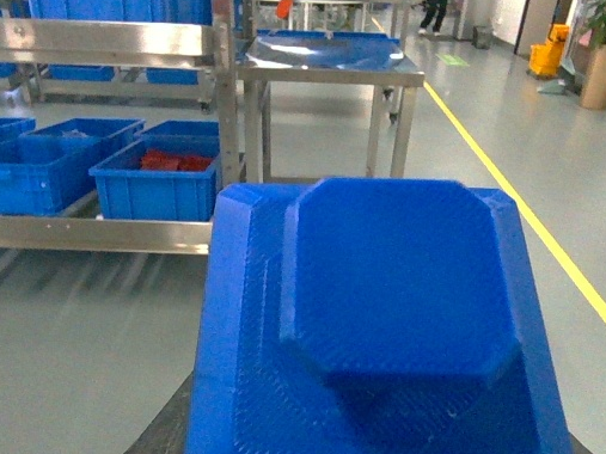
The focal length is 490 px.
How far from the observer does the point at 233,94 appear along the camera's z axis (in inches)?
53.89

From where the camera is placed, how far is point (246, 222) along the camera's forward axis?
2.78 inches

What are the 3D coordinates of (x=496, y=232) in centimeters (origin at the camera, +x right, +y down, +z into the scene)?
(2.6, 0.1, 6.5)

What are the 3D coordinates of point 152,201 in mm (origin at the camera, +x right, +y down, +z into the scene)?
(-445, -76, 1437)

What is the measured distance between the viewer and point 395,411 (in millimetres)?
61

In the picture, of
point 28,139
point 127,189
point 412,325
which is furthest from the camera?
point 28,139

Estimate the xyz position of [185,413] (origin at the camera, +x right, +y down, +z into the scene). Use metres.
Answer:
(-0.017, 0.027, 0.068)

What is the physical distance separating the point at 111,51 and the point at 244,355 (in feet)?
4.255

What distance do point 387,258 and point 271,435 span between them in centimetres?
2.7

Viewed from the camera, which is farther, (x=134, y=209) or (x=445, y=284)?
(x=134, y=209)

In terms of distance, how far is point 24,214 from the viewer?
148.4 centimetres

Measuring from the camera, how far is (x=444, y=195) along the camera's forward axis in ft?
0.221

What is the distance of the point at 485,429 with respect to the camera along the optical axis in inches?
2.42

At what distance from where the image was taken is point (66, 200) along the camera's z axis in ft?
5.037

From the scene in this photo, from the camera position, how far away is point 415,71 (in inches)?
56.23

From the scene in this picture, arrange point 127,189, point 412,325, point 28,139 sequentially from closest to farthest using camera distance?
1. point 412,325
2. point 127,189
3. point 28,139

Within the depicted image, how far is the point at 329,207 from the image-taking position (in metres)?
0.064

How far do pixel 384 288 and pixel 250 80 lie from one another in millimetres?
1434

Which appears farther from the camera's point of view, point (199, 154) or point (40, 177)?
point (199, 154)

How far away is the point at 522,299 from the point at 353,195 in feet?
0.086

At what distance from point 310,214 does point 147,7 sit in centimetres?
126.4

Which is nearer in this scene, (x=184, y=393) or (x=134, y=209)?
(x=184, y=393)
